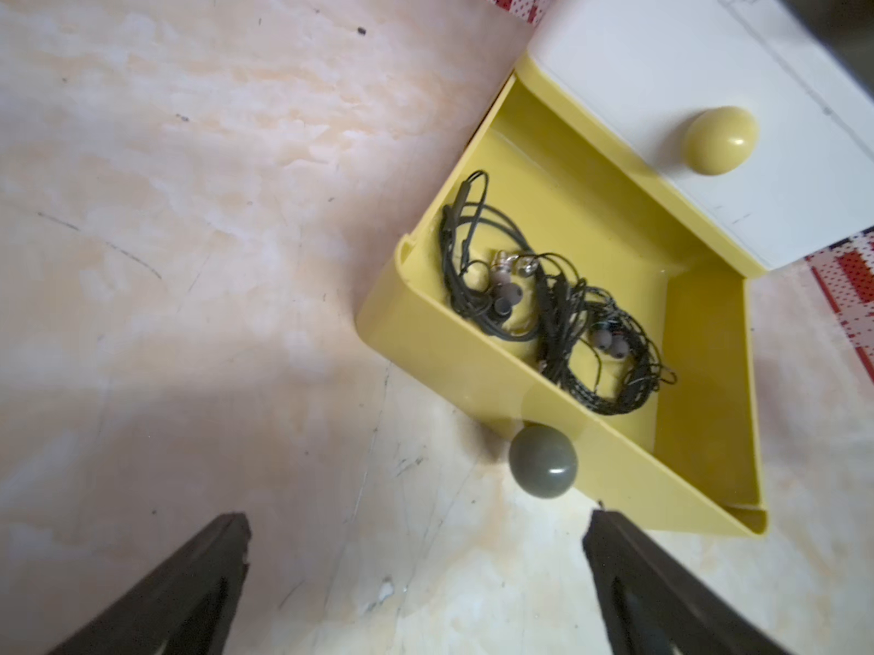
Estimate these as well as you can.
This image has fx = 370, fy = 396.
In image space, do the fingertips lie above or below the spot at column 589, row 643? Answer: Above
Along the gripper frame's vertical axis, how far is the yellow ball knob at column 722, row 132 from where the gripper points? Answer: Up 8.5 cm
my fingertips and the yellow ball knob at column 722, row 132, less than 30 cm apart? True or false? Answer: True
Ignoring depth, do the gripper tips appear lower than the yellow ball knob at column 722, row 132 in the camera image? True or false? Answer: True
